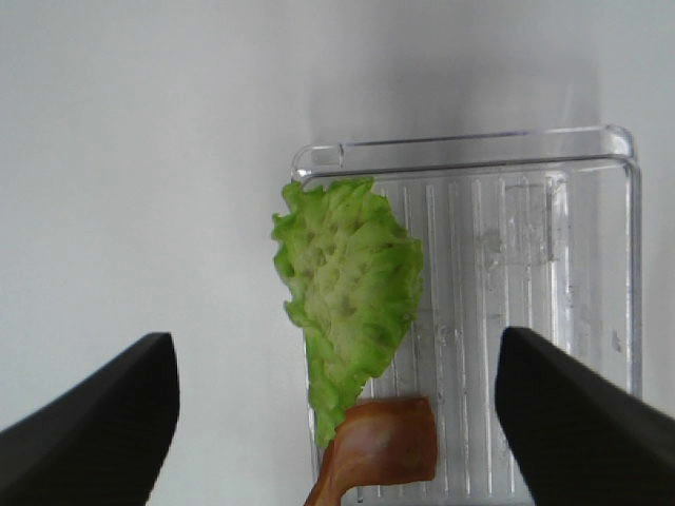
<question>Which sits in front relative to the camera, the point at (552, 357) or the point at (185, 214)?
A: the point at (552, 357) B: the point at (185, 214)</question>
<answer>A</answer>
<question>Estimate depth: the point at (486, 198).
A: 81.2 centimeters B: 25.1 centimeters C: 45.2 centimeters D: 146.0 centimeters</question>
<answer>B</answer>
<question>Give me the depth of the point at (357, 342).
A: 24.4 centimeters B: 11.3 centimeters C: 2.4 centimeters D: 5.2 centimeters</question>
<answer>A</answer>
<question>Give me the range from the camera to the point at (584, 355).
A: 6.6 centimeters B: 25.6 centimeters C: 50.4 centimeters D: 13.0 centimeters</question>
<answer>B</answer>
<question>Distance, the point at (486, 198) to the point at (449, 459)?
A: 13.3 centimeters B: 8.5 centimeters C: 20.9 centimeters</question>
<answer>A</answer>
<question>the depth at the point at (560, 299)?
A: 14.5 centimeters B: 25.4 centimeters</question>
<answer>B</answer>
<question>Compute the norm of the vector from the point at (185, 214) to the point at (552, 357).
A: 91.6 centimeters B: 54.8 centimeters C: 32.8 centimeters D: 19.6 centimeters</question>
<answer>D</answer>
